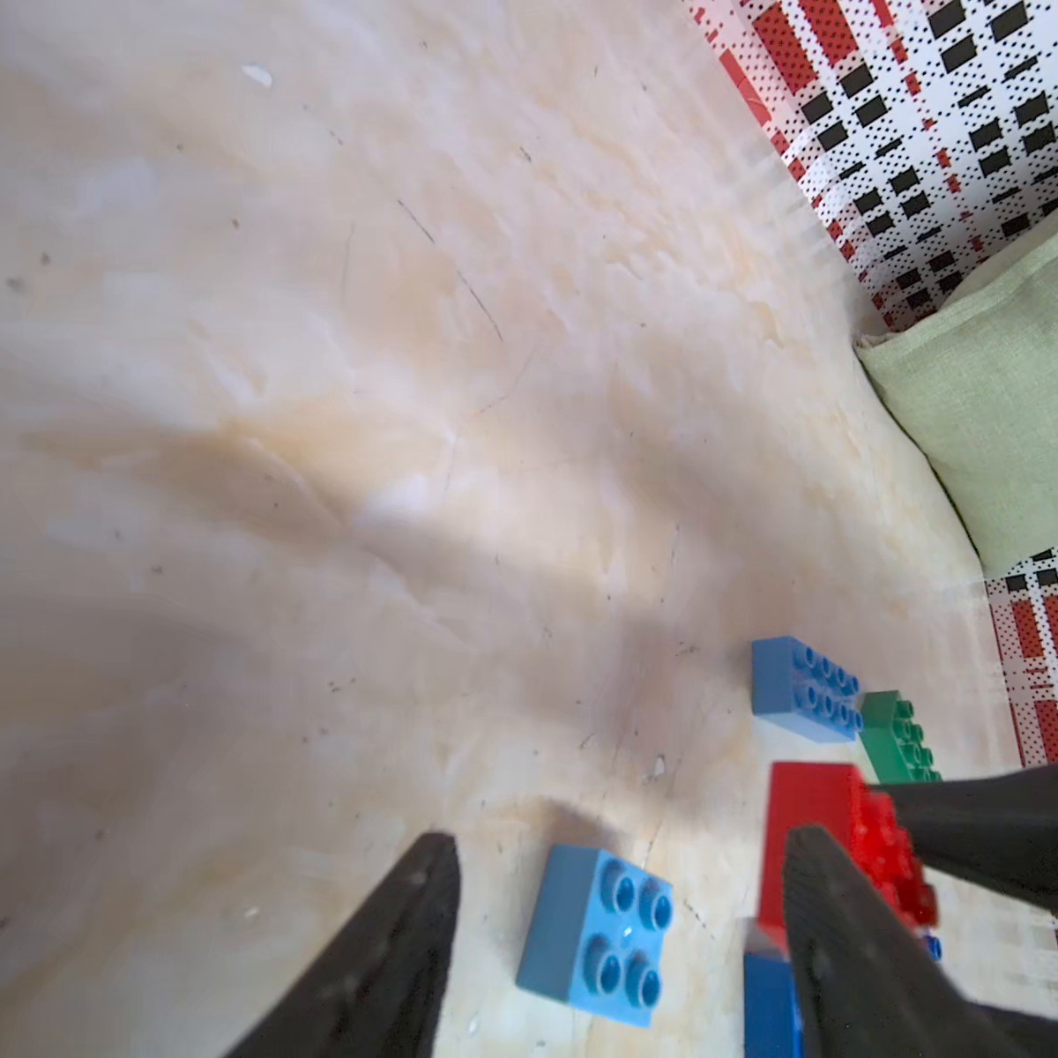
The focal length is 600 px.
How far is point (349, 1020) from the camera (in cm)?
6.1
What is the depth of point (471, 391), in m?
0.182
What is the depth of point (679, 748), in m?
0.218
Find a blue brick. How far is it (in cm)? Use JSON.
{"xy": [607, 909], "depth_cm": 15.2}
